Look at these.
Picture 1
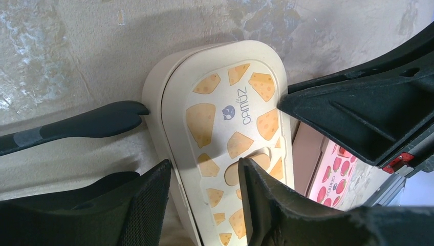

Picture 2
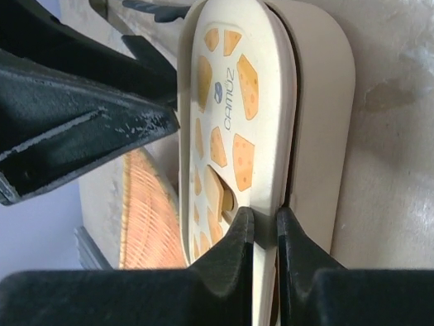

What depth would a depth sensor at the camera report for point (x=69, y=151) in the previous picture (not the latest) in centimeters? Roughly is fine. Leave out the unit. 15
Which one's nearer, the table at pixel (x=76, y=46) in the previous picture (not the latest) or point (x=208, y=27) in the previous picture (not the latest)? table at pixel (x=76, y=46) in the previous picture (not the latest)
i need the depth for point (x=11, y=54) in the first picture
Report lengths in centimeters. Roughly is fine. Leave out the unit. 12
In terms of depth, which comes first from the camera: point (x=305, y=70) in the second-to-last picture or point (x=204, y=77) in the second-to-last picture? point (x=204, y=77) in the second-to-last picture
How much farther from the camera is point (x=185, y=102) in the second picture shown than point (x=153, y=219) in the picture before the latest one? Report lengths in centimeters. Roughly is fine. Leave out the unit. 11
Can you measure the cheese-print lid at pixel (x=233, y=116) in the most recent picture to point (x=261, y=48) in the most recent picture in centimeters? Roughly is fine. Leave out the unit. 4
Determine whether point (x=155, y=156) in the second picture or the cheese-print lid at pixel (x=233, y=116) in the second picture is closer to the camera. cheese-print lid at pixel (x=233, y=116) in the second picture
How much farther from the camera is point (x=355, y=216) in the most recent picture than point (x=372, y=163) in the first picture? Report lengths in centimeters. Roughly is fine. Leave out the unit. 3
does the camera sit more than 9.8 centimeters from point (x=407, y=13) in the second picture yes
